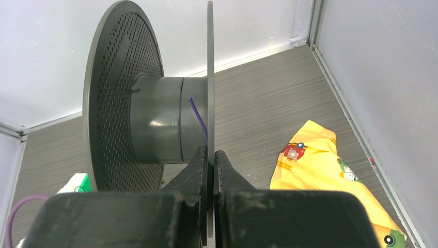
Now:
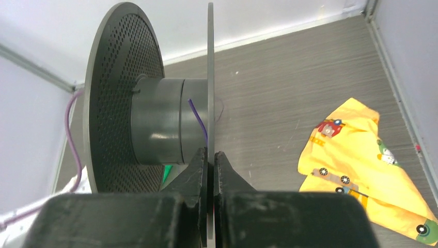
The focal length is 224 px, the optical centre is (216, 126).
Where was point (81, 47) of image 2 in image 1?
[28, 90]
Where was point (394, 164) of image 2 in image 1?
[355, 180]
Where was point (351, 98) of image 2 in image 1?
[309, 120]
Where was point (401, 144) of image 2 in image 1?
[357, 159]
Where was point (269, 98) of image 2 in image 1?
[234, 127]
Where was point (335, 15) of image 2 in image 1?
[284, 45]
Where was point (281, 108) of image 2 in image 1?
[246, 135]
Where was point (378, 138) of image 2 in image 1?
[338, 157]
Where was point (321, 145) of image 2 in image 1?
[288, 169]
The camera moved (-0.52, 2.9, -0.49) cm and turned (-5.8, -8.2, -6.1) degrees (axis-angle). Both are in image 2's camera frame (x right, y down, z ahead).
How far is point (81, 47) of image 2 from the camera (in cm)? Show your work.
Same point in image 1: (28, 90)
Lens distortion: small
Corrected for the turn = (28, 90) rotated by (5.8, 8.2, 6.1) degrees = (79, 54)
Shift in y = 54 - 47 = 7 px, too small to triangulate
Depth: about 80.3 cm
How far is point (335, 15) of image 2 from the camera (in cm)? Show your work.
Same point in image 1: (284, 45)
Lens distortion: small
Corrected for the turn = (284, 45) rotated by (5.8, 8.2, 6.1) degrees = (335, 23)
Shift in y = 23 - 15 = 8 px, too small to triangulate
Depth: about 68.7 cm
